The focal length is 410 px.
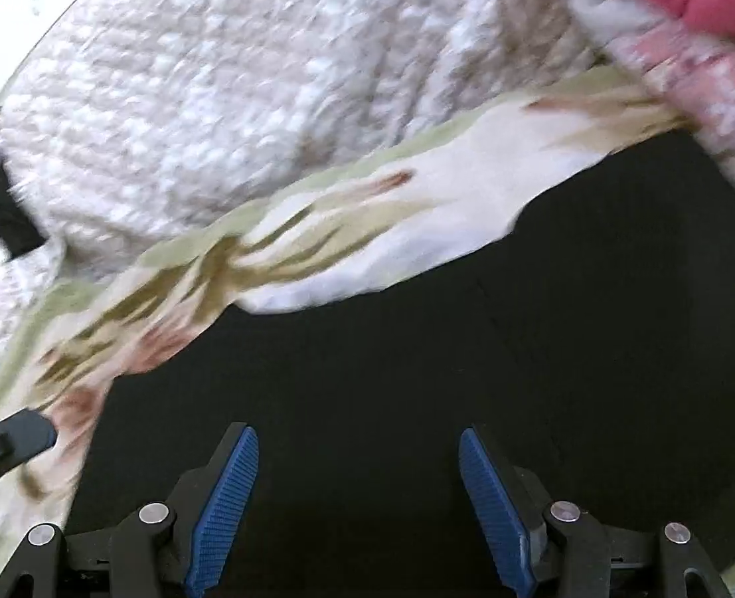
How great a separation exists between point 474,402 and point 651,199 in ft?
0.39

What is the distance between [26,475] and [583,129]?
1.949 ft

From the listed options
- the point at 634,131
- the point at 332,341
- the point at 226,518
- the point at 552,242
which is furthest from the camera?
the point at 634,131

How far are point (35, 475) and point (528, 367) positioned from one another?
431 millimetres

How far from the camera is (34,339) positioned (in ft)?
1.50

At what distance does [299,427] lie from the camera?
0.18 m

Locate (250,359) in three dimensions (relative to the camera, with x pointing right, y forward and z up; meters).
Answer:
(-0.070, 0.236, -0.036)

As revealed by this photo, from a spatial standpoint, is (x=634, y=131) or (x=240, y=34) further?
(x=240, y=34)

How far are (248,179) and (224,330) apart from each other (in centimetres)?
29.9

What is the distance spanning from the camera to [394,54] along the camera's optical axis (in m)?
0.42

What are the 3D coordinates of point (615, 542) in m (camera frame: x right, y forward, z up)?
(0.050, 0.060, -0.047)

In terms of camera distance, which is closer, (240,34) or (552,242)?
(552,242)

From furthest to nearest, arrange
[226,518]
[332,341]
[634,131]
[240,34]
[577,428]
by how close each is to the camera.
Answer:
1. [240,34]
2. [634,131]
3. [332,341]
4. [577,428]
5. [226,518]

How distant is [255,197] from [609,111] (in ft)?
1.41

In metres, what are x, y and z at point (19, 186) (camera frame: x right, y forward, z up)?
(-0.613, 0.512, 0.216)

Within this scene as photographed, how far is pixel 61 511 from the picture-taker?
22.2 centimetres

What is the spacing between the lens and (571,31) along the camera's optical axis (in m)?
0.38

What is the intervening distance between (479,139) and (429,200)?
9.9cm

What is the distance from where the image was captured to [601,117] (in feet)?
0.94

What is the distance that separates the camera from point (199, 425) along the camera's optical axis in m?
0.21

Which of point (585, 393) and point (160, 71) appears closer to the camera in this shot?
point (585, 393)

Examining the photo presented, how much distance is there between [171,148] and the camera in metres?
0.50

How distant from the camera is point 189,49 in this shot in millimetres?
447
